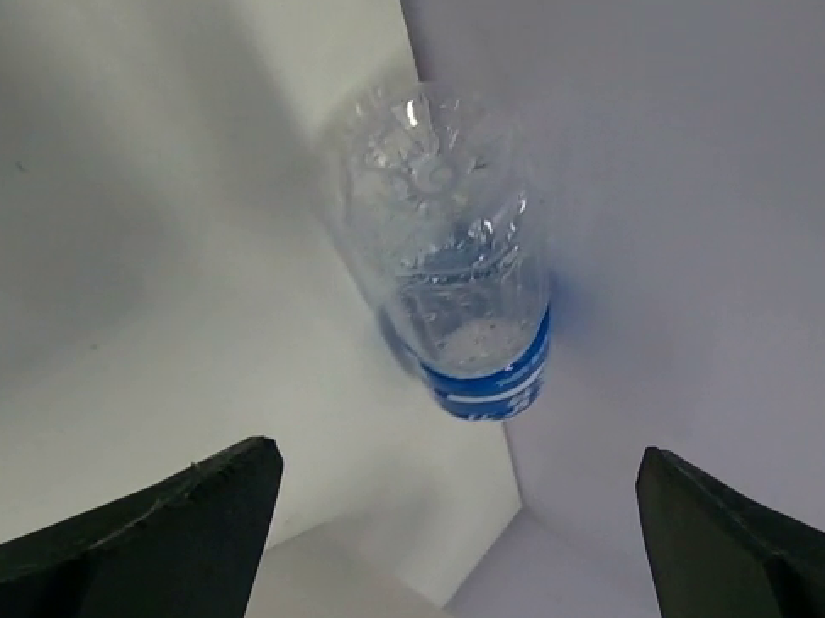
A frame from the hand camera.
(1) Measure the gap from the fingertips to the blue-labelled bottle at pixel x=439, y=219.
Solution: It measures 14.2 cm.
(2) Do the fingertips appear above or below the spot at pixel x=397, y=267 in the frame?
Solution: The fingertips appear below the spot at pixel x=397, y=267 in the frame.
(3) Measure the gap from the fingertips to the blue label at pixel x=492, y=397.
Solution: It measures 12.7 cm.
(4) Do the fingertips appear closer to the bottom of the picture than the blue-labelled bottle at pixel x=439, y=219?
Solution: Yes.
